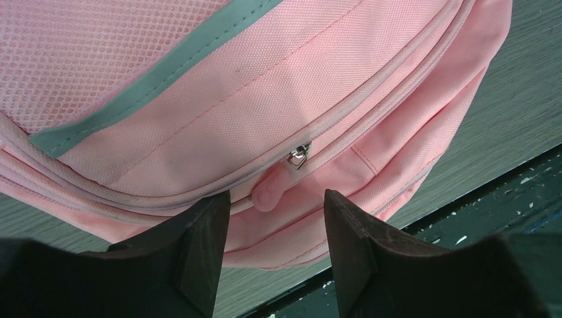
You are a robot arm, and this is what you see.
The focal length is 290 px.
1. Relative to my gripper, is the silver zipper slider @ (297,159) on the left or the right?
Right, as far as I can tell.
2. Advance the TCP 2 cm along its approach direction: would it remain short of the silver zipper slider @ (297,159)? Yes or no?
no
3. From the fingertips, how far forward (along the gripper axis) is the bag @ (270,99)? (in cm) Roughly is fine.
Estimated 1 cm.
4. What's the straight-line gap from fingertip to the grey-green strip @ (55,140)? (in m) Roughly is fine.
Close to 0.09 m.
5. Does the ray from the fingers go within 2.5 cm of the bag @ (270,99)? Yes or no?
no
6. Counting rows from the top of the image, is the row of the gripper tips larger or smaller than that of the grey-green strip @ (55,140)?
The row number is larger for the gripper tips.
